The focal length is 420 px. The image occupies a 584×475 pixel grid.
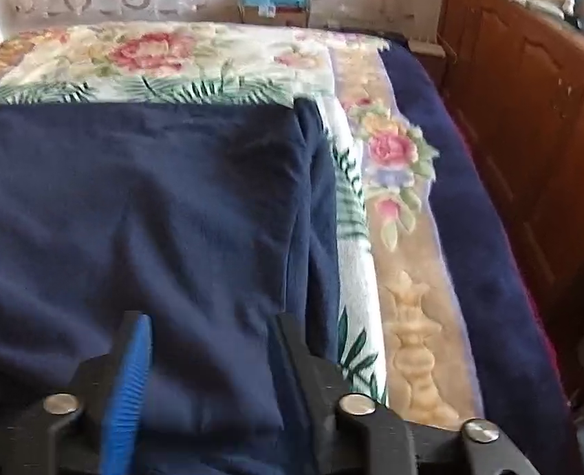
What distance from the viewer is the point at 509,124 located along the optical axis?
4.757ft

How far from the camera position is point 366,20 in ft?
6.458

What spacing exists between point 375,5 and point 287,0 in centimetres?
45.8

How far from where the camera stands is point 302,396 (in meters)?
0.087

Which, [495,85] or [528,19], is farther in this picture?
[495,85]

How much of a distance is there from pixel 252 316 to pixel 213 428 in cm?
6.8

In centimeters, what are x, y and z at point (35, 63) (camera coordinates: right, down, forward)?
(-80.8, -56.8, 113.3)

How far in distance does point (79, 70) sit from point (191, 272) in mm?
1154

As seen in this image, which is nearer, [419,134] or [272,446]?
[272,446]

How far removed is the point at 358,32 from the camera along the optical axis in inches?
77.77

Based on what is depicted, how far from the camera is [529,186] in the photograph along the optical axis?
4.413 feet

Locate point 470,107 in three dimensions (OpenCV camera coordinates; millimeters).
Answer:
(811, -552, 1741)

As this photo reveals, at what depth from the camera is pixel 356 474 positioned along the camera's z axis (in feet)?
0.230

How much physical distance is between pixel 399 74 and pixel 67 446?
135.2cm

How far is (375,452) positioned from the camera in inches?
2.74

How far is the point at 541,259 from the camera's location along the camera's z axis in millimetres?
1262

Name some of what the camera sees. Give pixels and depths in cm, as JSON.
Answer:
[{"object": "floral blanket", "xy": [157, 58], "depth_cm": 118.4}]

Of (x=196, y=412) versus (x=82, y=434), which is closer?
(x=82, y=434)
